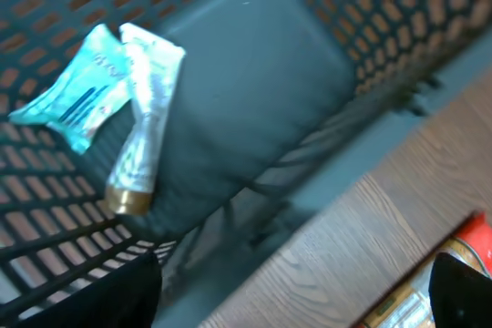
### A stop to keep the white tube @ (144, 100) from being dragged toward the gripper should go on which side of the white tube @ (144, 100), right or left, in the camera's view? Answer in JSON.
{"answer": "right"}

### Someone directly in front of the camera, looking back at it, wants to face the white tube @ (144, 100). Should they turn left or right? Answer in JSON.
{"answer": "right"}

